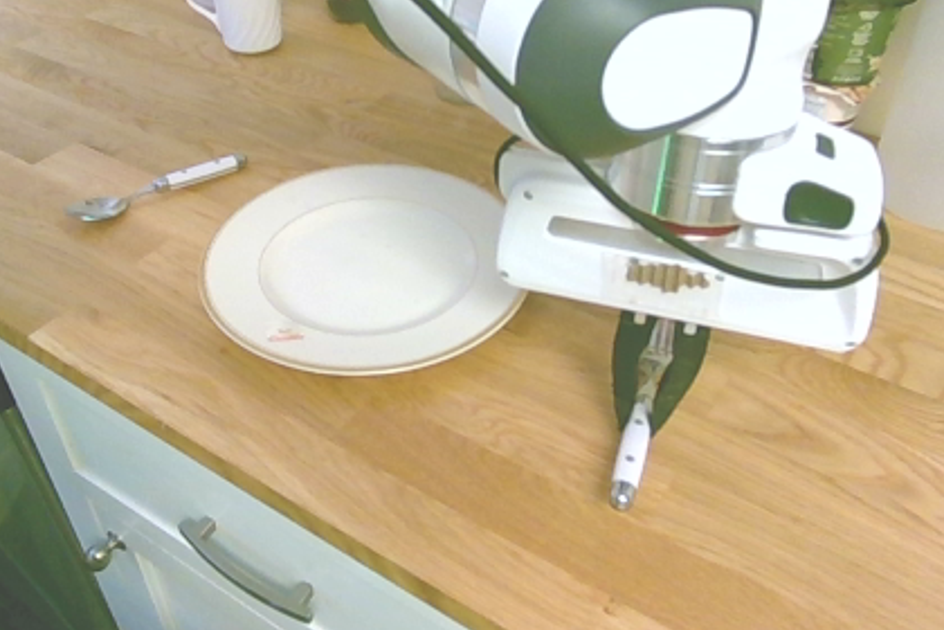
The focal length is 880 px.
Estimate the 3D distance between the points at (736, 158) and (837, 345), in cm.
12.6
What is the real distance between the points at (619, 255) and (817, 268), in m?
0.095
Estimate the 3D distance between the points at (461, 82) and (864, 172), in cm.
19.4
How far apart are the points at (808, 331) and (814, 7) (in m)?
0.168
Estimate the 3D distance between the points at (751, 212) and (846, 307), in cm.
7.8
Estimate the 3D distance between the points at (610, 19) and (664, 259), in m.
0.187
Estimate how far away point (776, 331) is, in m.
0.453
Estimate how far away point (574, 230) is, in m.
0.466
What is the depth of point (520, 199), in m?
0.464
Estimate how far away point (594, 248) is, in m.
0.465
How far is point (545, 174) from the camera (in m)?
0.453
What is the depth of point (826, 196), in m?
0.390
